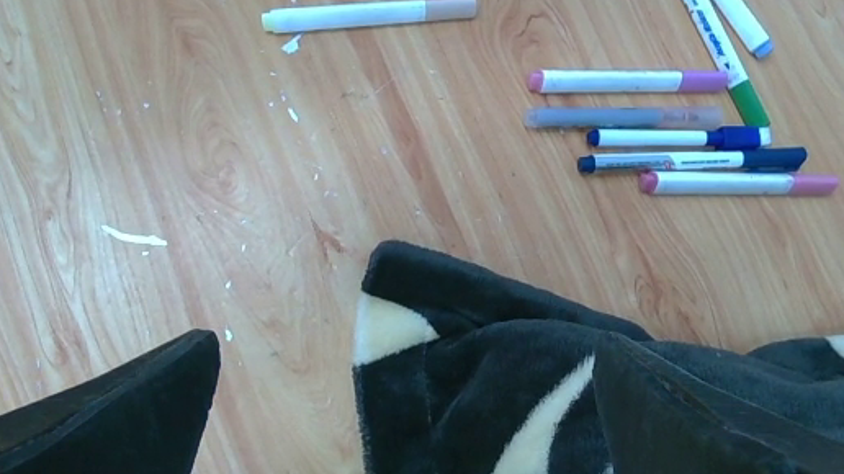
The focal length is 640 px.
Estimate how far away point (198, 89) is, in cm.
35.0
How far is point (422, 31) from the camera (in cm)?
37.3
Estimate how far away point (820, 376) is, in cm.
32.1
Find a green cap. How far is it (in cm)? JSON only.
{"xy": [746, 98], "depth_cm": 38.2}
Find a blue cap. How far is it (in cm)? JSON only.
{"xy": [785, 159], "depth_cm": 37.7}
